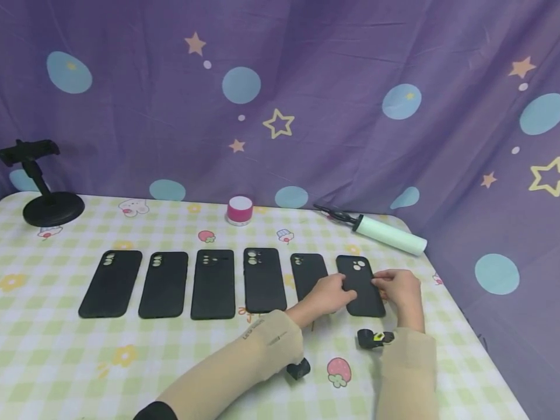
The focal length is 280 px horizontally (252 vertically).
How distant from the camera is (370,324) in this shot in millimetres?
527

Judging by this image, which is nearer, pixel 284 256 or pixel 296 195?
pixel 284 256

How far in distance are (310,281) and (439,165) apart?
42.8cm

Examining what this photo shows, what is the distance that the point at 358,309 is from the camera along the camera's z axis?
53.9 centimetres

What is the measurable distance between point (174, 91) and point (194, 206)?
29.5 cm

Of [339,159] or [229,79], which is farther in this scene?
[339,159]

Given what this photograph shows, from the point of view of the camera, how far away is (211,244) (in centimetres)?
59.7

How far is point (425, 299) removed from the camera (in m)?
0.602

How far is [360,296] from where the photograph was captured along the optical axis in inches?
22.22

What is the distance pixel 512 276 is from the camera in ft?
1.732

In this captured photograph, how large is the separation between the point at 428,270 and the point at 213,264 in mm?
485

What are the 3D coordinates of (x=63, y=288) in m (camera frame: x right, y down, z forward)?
(-0.380, 0.152, 0.465)

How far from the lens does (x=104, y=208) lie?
62.8 centimetres

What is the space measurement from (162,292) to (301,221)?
0.375 meters

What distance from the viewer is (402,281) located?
0.513 meters

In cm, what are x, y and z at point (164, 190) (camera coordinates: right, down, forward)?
(-28.4, -5.2, 66.5)

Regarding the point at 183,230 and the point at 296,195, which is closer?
the point at 183,230

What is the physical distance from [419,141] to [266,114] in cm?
33.3

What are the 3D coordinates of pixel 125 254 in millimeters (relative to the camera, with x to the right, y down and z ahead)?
(-308, 99, 535)

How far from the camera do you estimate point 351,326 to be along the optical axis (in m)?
0.516

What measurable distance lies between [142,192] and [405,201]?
0.676m
